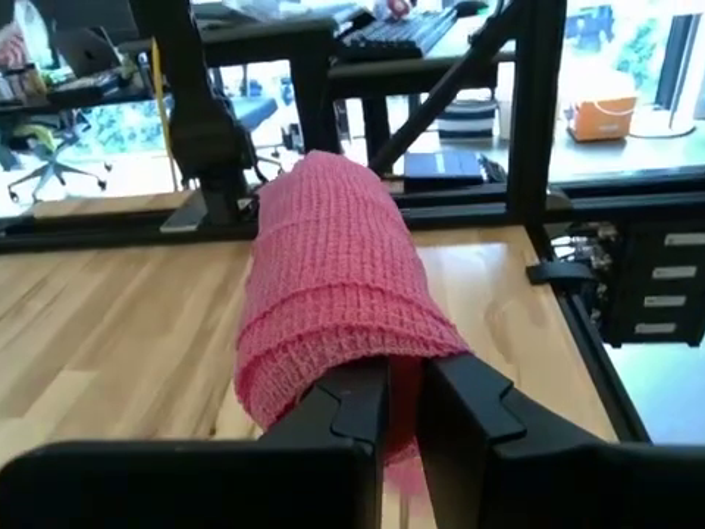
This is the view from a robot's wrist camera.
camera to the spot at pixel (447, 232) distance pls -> The spot at pixel (447, 232) sits about 22.2 inches away.
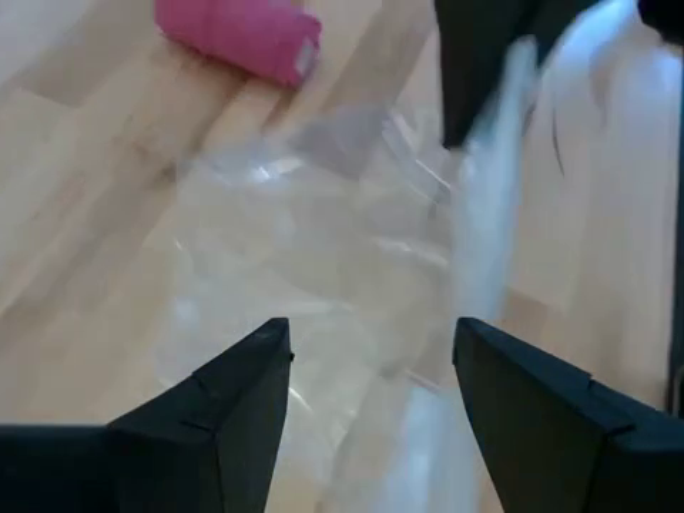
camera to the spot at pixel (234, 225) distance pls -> The spot at pixel (234, 225) sits about 9.8 inches away.
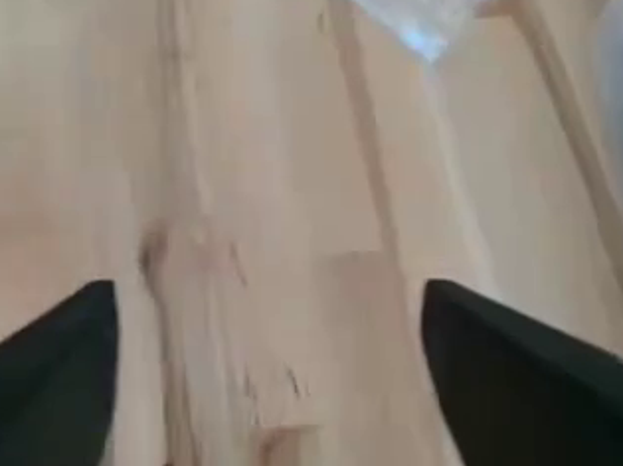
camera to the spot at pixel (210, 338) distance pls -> The spot at pixel (210, 338) sits about 12.7 inches away.
